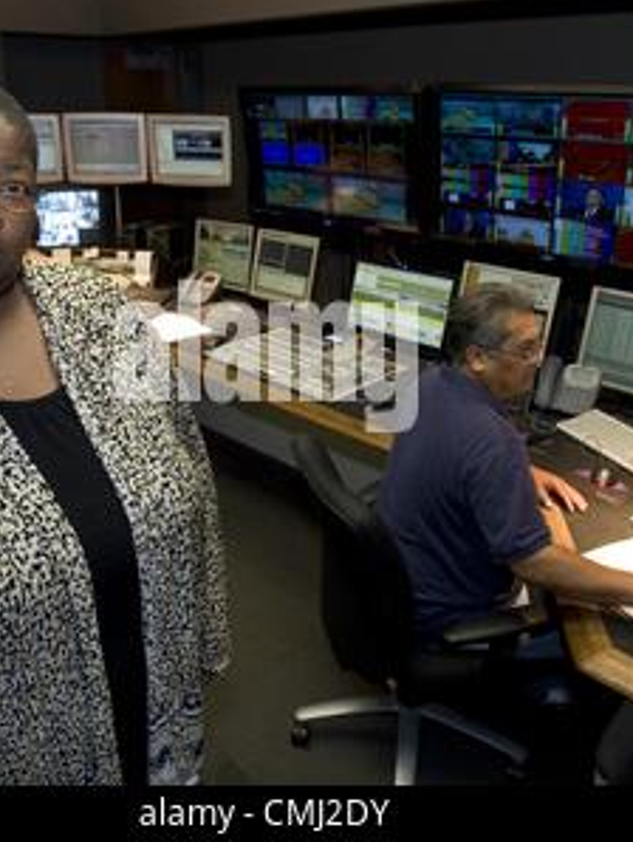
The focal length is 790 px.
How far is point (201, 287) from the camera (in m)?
3.24
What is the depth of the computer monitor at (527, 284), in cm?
233.4
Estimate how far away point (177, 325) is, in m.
2.95
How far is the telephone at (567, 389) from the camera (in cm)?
224.6
